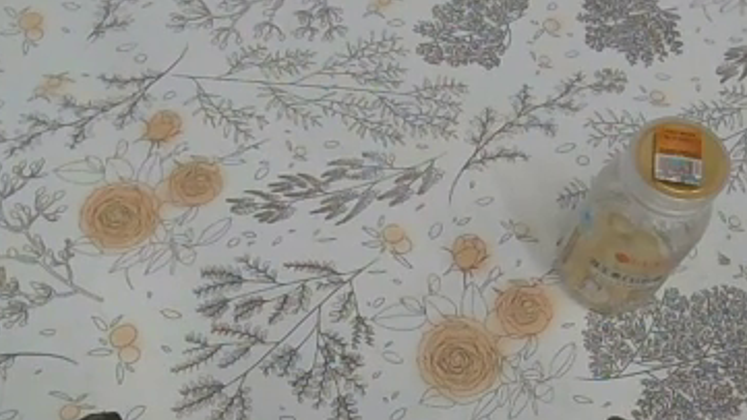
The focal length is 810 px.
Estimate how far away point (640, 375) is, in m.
0.378
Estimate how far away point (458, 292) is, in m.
0.392
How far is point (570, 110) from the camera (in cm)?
43.4
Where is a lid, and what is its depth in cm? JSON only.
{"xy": [681, 162], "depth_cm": 30.9}
